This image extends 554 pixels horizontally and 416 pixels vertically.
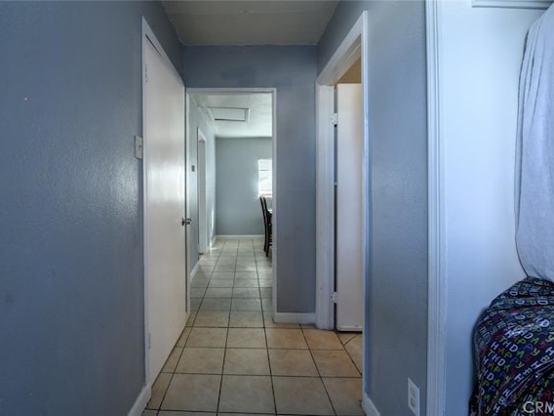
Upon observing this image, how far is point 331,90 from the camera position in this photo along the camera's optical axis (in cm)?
242

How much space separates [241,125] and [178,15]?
11.7ft

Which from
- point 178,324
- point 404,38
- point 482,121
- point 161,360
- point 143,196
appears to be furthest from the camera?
point 178,324

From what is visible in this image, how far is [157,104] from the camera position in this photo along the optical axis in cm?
178

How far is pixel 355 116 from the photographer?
93.3 inches

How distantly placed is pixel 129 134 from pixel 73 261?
2.30 ft

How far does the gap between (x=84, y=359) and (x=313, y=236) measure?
190 cm

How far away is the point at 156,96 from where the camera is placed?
1760 mm

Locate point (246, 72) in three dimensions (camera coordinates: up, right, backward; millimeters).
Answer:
(1202, -276, -2523)

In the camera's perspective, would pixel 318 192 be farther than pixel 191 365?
Yes

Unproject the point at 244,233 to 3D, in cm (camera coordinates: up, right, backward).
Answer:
(-65, -83, -716)

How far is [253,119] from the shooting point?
5.14 m

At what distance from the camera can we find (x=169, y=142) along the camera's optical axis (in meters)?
2.01

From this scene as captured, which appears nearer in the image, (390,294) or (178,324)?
(390,294)

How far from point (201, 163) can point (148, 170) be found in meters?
3.77

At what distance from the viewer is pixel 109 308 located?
1.18 m

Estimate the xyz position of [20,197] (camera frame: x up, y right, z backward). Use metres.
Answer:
(0.03, -0.66, -0.72)

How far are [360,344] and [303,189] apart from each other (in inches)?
52.4

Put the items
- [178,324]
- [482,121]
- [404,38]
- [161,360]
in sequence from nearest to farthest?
[482,121] < [404,38] < [161,360] < [178,324]

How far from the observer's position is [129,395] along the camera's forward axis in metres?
1.36

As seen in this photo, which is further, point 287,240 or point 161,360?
point 287,240

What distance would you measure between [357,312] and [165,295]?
1554mm

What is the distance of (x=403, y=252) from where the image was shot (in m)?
1.19
